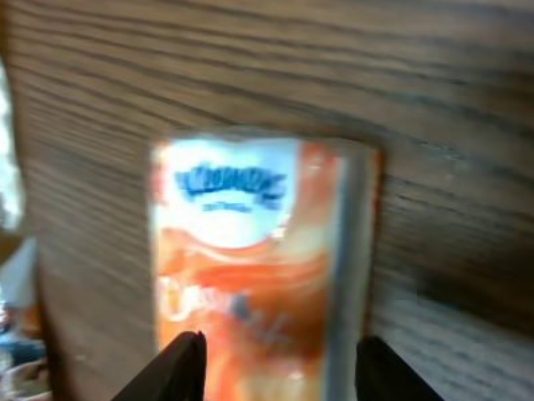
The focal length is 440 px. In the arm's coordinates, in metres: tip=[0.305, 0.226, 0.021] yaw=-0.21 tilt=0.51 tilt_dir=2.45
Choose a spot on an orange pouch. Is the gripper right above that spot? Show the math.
Orange pouch: at (262, 195)
Going straight down, the gripper lands at: (295, 343)
Gap right in the picture: about -0.007 m
Gap up in the picture: about 0.034 m
Picture right, in the arm's axes = (cos(yaw), sin(yaw)) = (cos(-0.21), sin(-0.21)) = (0.978, -0.208)
Picture up, in the arm's axes = (-sin(yaw), cos(yaw)) = (0.208, 0.978)
Move = gap right * picture right + gap up * picture up = -0.007 * (0.978, -0.208) + 0.034 * (0.208, 0.978) = (0.000, 0.035) m
Target = tip + move = (0.305, 0.226) + (0.000, 0.035) = (0.305, 0.261) m
Length of the move = sqrt(0.000^2 + 0.035^2) = 0.035 m
Lined up (within 0.02 m)? 0.035 >= 0.02, so no
